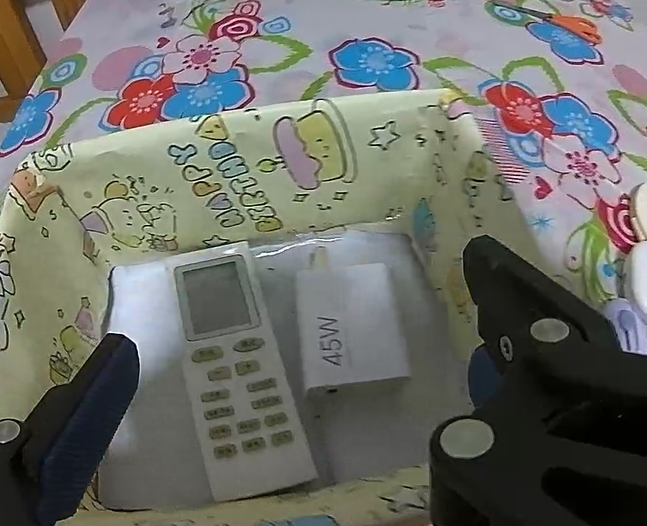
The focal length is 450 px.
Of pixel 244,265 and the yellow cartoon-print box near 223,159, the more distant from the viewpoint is pixel 244,265.
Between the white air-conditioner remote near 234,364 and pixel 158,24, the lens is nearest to the white air-conditioner remote near 234,364.
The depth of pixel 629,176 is 27.8 cm.
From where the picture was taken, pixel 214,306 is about 20.2 cm away.
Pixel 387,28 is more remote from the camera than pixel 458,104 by 18.9 cm.
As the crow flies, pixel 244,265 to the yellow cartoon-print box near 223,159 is 5.6 cm.
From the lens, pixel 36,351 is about 14.5 cm away.
